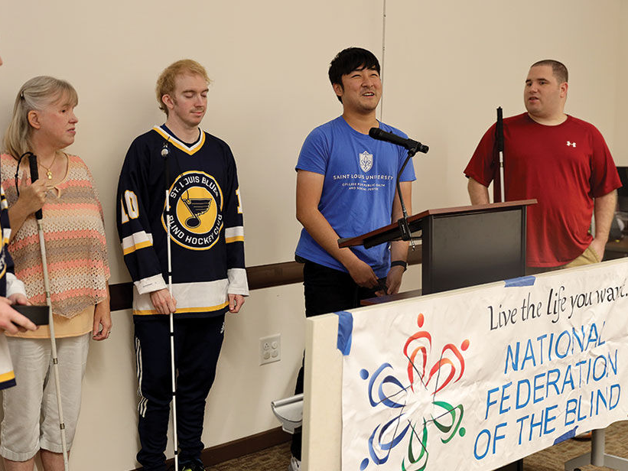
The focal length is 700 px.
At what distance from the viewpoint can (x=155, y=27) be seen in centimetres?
282

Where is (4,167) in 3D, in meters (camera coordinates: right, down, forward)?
(-1.04, -0.23, 2.31)

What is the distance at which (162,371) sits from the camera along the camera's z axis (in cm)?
275

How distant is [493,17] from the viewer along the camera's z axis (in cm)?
429

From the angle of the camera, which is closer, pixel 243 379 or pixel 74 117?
pixel 74 117

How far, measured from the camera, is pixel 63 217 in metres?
2.37

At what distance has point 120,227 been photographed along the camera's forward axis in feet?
8.64

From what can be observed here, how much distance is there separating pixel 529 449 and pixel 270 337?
56.4 inches

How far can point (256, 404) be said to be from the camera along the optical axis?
3.34 metres

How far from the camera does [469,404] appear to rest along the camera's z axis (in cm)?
205

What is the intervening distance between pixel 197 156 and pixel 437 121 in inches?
70.1

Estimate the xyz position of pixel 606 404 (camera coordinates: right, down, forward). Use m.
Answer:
(1.06, 0.61, 2.56)

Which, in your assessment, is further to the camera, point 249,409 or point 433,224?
point 249,409

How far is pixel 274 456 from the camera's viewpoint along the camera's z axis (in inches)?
129

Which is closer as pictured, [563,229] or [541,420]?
[541,420]

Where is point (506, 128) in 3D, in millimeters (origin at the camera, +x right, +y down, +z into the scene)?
(952, -531, 3464)

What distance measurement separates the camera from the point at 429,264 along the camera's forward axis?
2.08 metres

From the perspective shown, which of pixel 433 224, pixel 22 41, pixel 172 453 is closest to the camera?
pixel 433 224

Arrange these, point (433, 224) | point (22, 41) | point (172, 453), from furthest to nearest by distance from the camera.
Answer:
point (172, 453)
point (22, 41)
point (433, 224)

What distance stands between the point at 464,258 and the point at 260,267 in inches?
51.9

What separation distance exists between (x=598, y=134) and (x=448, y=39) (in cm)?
107

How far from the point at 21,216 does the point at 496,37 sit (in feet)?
10.4

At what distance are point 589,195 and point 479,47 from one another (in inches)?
48.4
